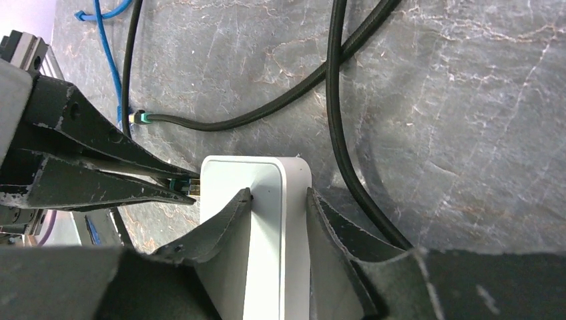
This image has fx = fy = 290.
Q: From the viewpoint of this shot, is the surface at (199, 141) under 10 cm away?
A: no
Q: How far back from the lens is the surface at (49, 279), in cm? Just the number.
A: 3.2
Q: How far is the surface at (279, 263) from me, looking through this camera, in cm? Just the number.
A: 14.5
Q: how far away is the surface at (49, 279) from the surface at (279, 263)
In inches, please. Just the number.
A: 4.8
